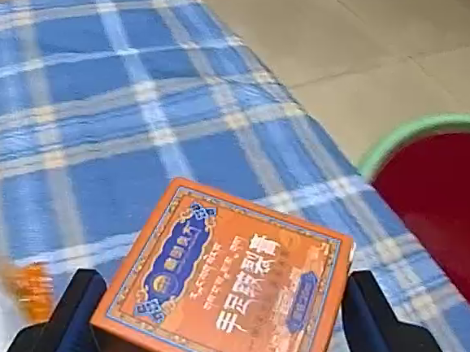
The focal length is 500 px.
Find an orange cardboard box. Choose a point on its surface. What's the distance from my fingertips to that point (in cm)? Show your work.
Where the fingertips would meet: at (228, 282), depth ~ 13.1 cm
Orange cardboard box: at (215, 319), depth ~ 9.8 cm
Ahead = object depth - fingertip depth = 9.8 - 13.1 = -3.3 cm
Right of the fingertips ~ -0.3 cm
Down from the fingertips ~ 0.0 cm
Distance = sqrt(ahead**2 + right**2 + down**2) = sqrt((-3.3)**2 + (-0.3)**2 + 0.0**2) = 3.3 cm
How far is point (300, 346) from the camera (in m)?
0.10
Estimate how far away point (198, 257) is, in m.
0.11
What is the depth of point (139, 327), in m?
0.10
